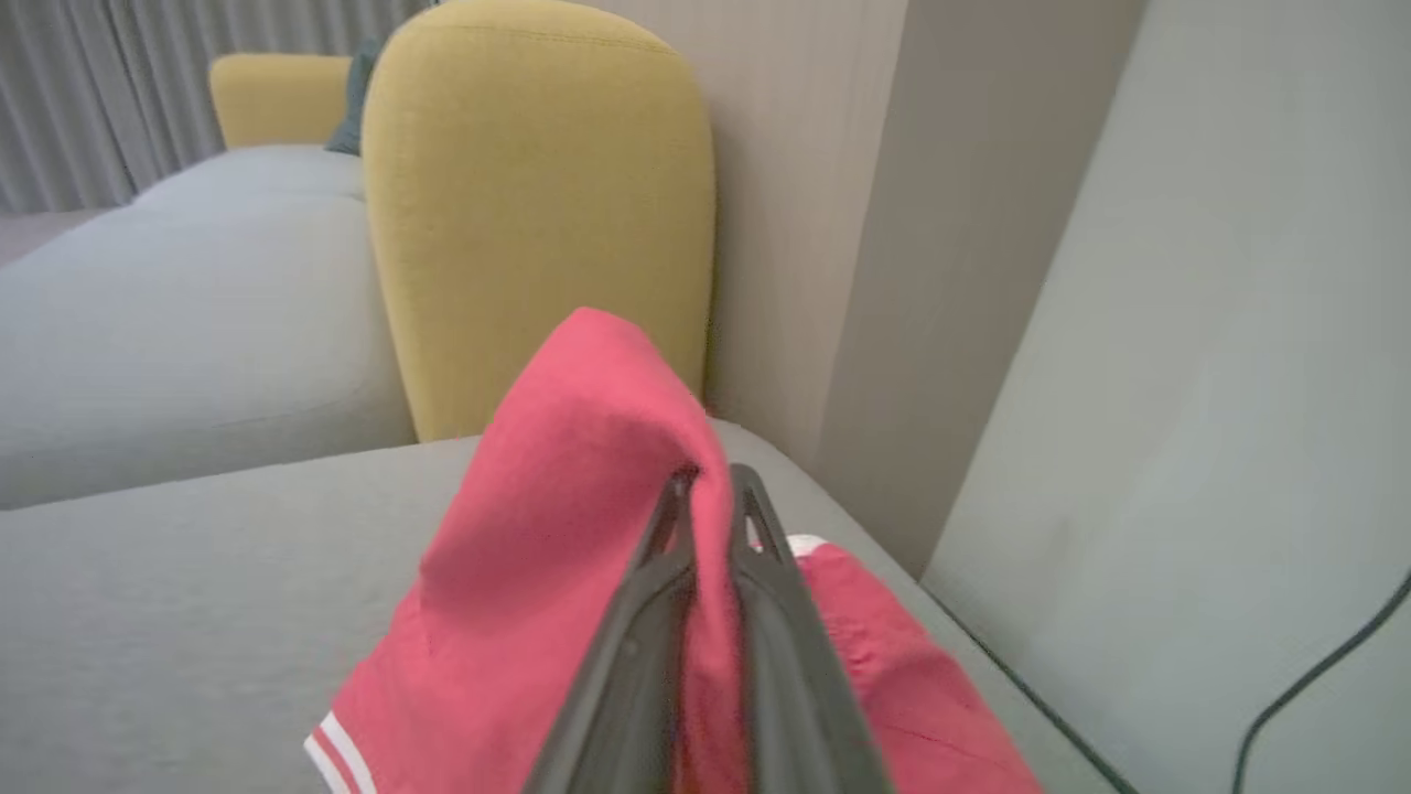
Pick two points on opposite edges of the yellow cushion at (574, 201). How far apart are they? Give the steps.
True span ~ 29.5 cm
Edge pixels: (373, 231), (713, 182)
Span in pixels = sqrt((713 - 373)**2 + (231 - 182)**2) = 344 px
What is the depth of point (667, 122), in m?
0.461
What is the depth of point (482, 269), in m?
0.450
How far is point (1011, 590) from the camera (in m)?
0.546
